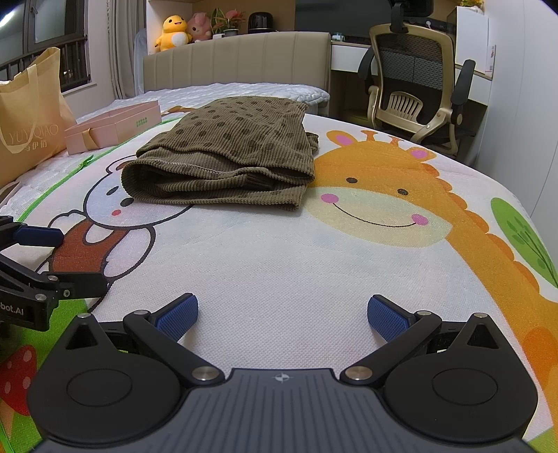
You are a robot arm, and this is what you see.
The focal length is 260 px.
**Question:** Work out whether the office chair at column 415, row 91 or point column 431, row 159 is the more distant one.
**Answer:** That would be the office chair at column 415, row 91.

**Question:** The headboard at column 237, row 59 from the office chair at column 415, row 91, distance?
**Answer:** The distance is about 102.3 centimetres.

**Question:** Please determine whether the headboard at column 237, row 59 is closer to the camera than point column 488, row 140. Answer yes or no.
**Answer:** no

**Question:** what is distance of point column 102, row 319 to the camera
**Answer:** I'd say 14.5 centimetres.

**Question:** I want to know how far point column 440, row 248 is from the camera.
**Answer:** 20.2 centimetres, roughly.

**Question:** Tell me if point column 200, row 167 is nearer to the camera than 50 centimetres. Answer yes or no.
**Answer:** yes

